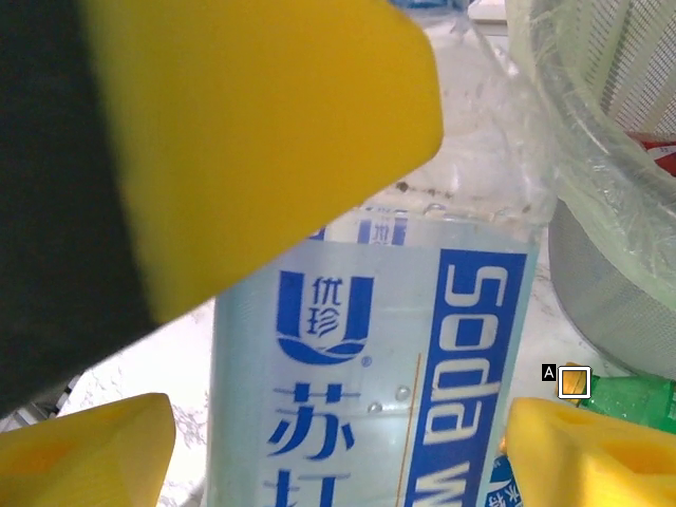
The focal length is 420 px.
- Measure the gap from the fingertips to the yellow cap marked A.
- About 29.2 centimeters
